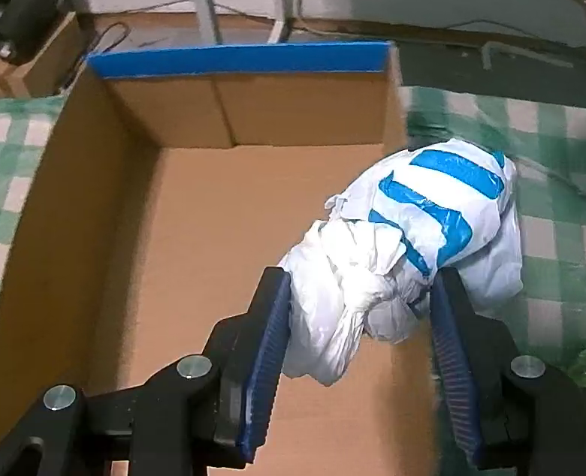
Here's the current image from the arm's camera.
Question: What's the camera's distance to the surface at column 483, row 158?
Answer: 116 mm

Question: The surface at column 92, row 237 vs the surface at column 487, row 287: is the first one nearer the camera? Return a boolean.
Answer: False

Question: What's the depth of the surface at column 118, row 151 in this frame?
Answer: 357 mm

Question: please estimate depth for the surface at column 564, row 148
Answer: 349 mm

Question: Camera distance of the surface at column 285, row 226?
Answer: 348 mm

